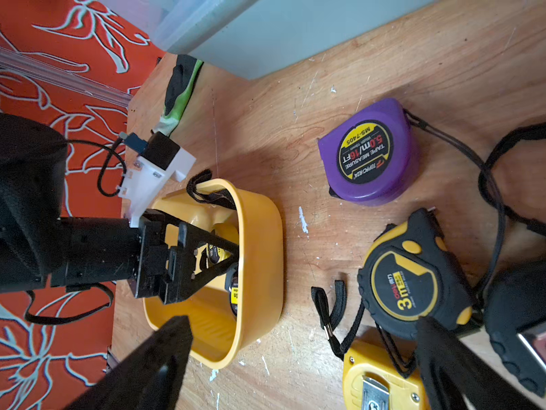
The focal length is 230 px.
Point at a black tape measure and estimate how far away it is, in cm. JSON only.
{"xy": [412, 278], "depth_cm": 13.9}
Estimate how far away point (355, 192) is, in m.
0.17
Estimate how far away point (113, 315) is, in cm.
65.9
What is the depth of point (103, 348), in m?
0.67
